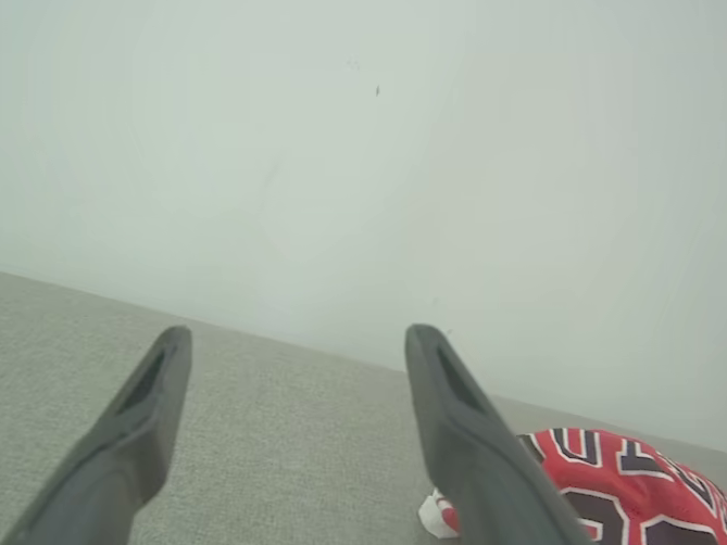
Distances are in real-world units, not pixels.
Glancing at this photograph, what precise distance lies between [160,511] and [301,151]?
0.44 m

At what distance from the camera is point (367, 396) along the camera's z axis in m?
0.43

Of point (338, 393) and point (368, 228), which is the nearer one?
point (338, 393)

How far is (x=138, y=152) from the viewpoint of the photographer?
1.871 feet

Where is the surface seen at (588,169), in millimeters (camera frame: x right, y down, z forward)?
(258, -116, 658)

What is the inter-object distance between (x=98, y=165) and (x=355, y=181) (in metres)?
0.29

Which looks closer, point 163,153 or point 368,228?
point 163,153

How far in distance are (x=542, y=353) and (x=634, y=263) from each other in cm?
15.3

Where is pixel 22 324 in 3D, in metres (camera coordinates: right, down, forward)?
(-0.251, 0.037, 0.361)

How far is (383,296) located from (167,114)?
32.2cm

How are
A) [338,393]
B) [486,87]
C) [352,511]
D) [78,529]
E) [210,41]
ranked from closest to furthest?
[78,529]
[352,511]
[338,393]
[210,41]
[486,87]

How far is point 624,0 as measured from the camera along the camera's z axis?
619 mm

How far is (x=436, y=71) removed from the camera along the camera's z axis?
603 mm

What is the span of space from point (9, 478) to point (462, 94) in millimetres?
558

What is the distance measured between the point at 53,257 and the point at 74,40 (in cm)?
23.6

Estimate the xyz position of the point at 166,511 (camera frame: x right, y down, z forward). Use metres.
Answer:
(-0.096, 0.119, 0.242)

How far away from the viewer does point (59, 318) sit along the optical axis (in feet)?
1.26

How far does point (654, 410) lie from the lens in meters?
0.76

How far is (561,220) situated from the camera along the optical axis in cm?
66.8

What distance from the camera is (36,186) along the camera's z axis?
560 mm

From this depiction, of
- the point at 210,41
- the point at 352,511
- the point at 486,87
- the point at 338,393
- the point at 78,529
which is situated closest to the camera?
the point at 78,529

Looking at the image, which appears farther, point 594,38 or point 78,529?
point 594,38

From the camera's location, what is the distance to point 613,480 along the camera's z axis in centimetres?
26.9
